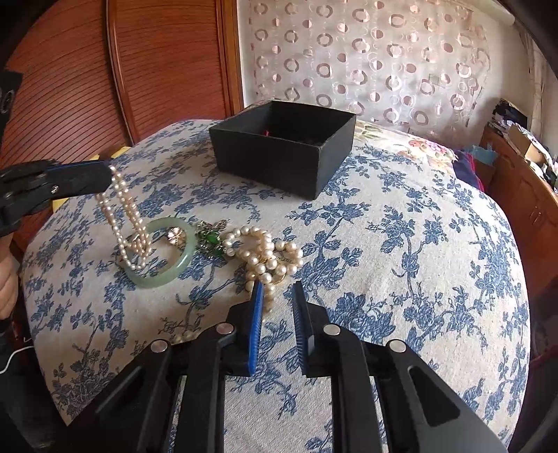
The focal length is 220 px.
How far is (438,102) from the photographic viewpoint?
3.964ft

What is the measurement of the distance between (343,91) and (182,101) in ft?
4.787

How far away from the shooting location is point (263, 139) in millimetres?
180

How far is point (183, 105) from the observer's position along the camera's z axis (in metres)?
0.909

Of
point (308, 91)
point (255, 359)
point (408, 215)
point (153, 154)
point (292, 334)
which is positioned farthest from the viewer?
point (308, 91)

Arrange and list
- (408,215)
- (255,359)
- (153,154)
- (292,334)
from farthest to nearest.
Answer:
(153,154), (408,215), (292,334), (255,359)

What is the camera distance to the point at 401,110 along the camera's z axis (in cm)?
147.0

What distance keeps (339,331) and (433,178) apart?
0.271 m

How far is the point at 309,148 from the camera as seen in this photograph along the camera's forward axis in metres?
0.163

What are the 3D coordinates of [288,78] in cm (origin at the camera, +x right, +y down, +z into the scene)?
(10.2, -155.6, 171.8)

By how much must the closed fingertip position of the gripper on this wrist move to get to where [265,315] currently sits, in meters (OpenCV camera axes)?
(-0.009, 0.015, 0.002)

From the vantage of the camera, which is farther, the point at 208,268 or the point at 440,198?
the point at 440,198

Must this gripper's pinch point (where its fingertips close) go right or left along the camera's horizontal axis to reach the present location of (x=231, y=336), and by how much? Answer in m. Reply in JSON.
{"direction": "left", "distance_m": 0.019}

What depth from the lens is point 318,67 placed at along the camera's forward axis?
4.987ft

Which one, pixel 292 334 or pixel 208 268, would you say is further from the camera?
pixel 208 268

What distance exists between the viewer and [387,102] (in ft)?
4.867

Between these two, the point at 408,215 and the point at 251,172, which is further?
the point at 251,172

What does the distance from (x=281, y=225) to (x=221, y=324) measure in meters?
0.115

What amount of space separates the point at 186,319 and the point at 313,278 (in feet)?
0.304

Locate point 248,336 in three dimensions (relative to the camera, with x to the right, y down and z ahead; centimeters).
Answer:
(-1.1, 3.9, 7.5)

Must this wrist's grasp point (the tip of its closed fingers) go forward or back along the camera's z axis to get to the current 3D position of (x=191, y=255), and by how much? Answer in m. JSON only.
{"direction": "forward", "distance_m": 0.035}

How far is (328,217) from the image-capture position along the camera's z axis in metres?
0.187

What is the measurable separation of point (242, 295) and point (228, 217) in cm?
7.9

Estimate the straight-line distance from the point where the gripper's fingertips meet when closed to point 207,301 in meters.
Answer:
0.051

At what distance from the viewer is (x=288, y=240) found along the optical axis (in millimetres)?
171

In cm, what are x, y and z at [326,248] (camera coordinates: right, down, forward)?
(3.8, 1.1, 16.4)

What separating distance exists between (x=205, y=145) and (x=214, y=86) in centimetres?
108.5
